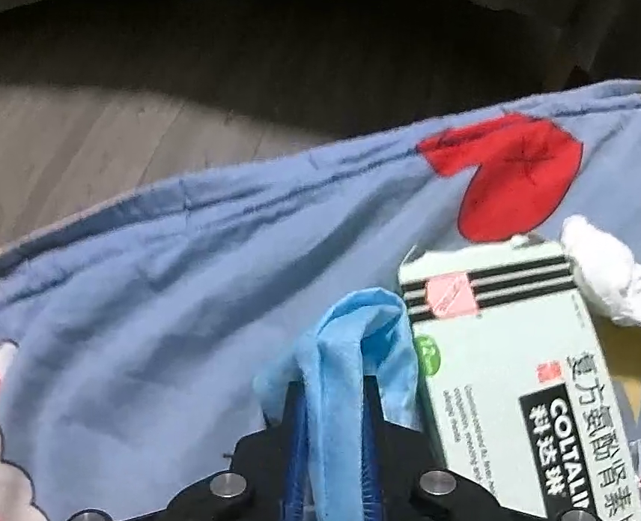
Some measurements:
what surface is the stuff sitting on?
blue fabric with cartoon-like prints
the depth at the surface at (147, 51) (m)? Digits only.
0.61
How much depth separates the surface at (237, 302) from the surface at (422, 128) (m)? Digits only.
0.04
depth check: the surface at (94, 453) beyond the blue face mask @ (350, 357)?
Yep.
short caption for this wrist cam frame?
Gripper with light blue item beside medicine box
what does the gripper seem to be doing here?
picking up or placing a soft, light blue item
